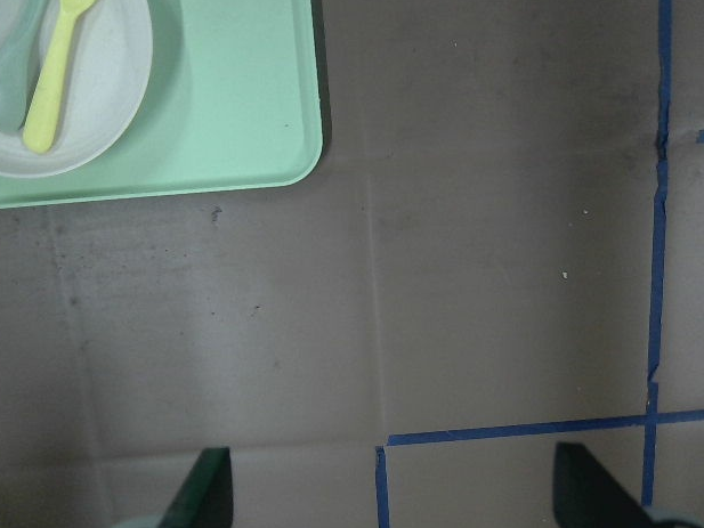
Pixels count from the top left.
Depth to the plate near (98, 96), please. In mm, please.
401 millimeters

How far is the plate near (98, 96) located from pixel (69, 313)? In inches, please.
6.9 inches

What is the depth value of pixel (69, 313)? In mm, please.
437 millimeters

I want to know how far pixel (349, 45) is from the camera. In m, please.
0.399 meters

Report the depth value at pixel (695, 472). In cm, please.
47.4 centimeters

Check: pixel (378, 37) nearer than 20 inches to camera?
yes

